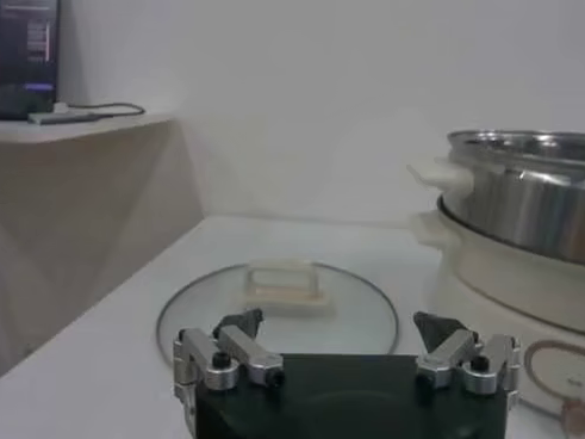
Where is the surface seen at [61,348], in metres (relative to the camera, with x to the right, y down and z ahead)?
(-0.249, 0.140, 0.442)

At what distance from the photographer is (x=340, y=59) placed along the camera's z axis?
2.324ft

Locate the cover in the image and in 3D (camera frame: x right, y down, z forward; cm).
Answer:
[338,328], at (5.5, 12.8, 45.8)

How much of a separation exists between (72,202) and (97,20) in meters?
0.383

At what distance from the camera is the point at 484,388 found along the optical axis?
14.0 centimetres

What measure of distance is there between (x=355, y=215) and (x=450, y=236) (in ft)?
1.354

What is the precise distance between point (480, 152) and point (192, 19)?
632 mm

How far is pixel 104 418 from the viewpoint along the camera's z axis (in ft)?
1.189

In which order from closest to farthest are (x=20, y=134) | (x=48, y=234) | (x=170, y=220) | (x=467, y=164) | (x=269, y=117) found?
(x=467, y=164) → (x=20, y=134) → (x=269, y=117) → (x=170, y=220) → (x=48, y=234)

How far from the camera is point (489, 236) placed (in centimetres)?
32.0

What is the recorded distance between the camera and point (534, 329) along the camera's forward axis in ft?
1.002

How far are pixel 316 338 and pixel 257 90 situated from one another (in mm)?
500

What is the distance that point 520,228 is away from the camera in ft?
0.971

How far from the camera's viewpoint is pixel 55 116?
0.543 metres

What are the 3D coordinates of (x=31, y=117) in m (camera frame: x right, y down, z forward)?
(-0.332, -0.130, 0.526)

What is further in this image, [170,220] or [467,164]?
[170,220]

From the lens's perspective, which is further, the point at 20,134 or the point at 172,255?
the point at 172,255

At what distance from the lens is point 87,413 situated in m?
0.367
